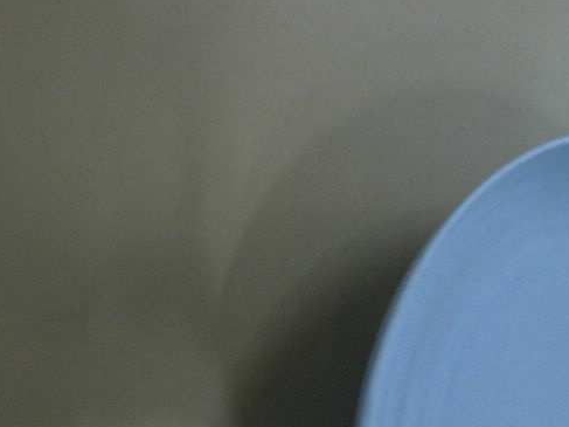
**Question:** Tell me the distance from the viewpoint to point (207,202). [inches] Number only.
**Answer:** 7.3

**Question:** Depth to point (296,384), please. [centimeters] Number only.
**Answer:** 19.5

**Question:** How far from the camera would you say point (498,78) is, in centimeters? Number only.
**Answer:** 22.8

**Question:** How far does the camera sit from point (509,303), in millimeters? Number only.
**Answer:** 198

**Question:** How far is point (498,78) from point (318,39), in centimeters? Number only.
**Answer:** 8.5

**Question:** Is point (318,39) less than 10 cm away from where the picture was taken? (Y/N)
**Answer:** N

